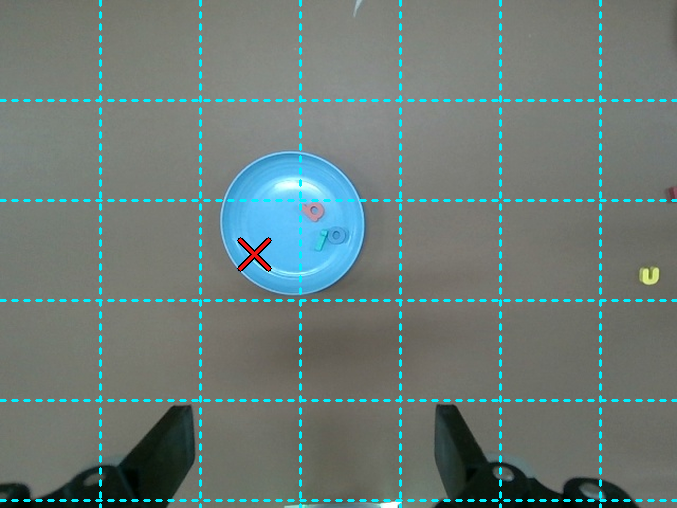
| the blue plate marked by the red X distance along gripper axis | 42.7 cm |
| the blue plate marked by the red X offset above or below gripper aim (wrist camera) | 3.1 cm up |
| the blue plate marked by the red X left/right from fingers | 11.5 cm to the left |
